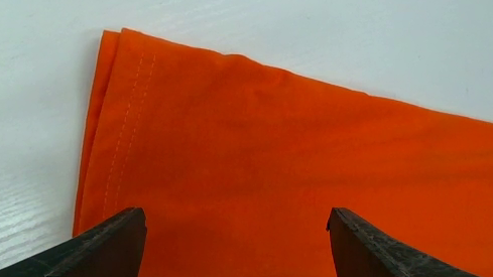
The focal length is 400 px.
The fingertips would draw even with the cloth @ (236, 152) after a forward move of 2.7 inches.
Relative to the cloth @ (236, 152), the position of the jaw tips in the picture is lower.
